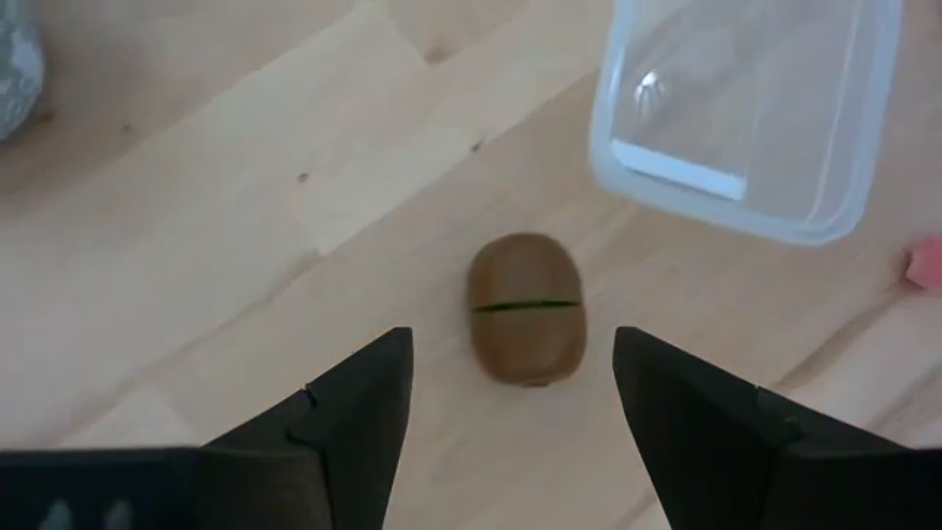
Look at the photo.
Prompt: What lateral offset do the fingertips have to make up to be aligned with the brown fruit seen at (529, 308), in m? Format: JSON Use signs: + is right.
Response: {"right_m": 0.011}

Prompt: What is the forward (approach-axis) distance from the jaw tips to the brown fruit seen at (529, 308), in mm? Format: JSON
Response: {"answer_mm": 76}

